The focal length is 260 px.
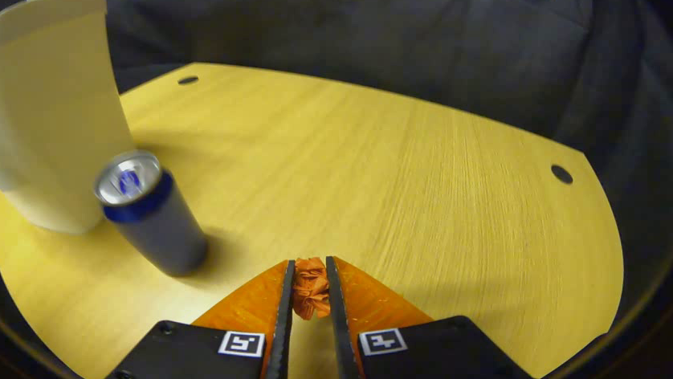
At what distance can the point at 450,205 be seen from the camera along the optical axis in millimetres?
280

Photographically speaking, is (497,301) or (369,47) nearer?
(497,301)

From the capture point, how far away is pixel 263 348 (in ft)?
0.215

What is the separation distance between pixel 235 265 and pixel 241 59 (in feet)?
2.130

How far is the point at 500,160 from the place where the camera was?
360 millimetres

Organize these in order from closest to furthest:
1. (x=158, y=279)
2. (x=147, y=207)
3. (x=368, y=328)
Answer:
(x=368, y=328)
(x=147, y=207)
(x=158, y=279)

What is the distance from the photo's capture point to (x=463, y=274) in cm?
21.5

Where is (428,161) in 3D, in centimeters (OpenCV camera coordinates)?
(12.3, -4.0, 33.7)

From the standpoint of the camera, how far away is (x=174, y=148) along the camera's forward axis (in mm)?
308

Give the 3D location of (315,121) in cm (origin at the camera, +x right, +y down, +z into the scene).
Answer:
(-3.0, -11.6, 38.7)

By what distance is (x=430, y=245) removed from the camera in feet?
0.782

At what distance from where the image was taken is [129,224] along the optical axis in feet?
0.397

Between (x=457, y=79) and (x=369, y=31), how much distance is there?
0.223 m

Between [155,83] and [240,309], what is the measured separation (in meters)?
0.677

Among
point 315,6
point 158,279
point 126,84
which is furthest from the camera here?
point 126,84

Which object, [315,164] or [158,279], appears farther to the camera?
[315,164]

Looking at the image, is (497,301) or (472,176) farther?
(472,176)

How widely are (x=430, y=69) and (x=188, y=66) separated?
65.2 cm

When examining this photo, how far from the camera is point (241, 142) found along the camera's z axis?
1.087ft

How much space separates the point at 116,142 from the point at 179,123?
145 millimetres

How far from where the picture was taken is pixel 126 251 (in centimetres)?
18.7

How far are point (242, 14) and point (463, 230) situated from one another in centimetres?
69.5

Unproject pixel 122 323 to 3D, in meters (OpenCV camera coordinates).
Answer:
(-0.170, 0.134, 0.134)
